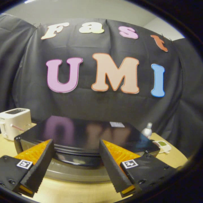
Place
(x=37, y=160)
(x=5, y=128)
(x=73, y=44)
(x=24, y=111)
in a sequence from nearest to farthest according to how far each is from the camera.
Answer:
(x=37, y=160) < (x=5, y=128) < (x=24, y=111) < (x=73, y=44)

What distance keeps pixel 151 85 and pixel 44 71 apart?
33.28 inches

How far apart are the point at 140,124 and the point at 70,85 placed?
0.655 m

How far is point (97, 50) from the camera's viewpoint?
59.4 cm

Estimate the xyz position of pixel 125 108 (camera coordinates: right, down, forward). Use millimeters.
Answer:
(176, 53, 660)

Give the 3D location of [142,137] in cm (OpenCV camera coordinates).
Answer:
(12.4, 11.1, 22.7)

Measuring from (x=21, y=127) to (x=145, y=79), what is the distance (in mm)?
887

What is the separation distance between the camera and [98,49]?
1.950 ft

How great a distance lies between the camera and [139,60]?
0.618m

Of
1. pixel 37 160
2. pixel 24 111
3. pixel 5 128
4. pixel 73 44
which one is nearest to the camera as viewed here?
pixel 37 160

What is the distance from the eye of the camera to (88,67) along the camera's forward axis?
604 mm

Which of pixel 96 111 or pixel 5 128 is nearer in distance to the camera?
pixel 5 128

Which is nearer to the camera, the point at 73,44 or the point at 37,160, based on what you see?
the point at 37,160

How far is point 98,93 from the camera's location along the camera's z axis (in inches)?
24.96

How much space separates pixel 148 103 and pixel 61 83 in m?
0.685

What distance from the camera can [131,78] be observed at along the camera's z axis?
63.3 centimetres

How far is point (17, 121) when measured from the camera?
0.302m

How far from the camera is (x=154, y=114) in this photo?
0.696 meters

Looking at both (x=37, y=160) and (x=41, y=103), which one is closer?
(x=37, y=160)

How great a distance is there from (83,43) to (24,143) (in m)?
0.777

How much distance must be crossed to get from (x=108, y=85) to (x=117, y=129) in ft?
1.380

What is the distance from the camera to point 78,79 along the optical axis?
24.16 inches

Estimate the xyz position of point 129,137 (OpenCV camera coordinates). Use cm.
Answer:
(8.0, 10.6, 22.1)
